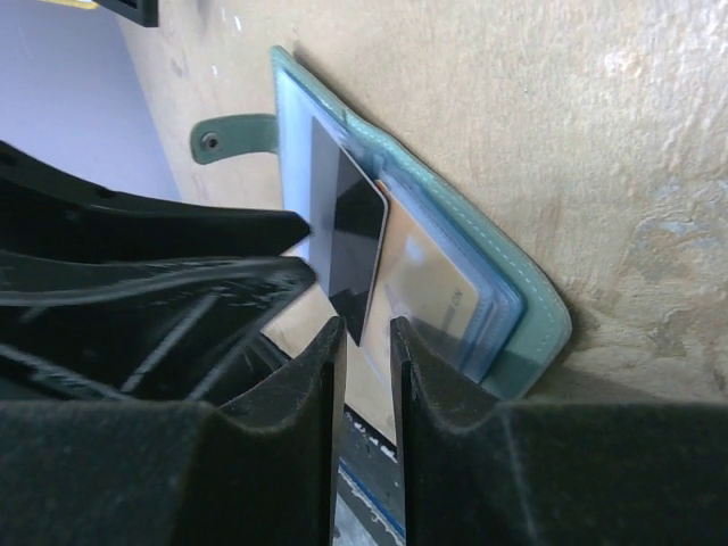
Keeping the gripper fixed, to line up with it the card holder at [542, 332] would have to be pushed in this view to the left.
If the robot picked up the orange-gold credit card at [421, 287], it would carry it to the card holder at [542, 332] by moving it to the right in the frame.
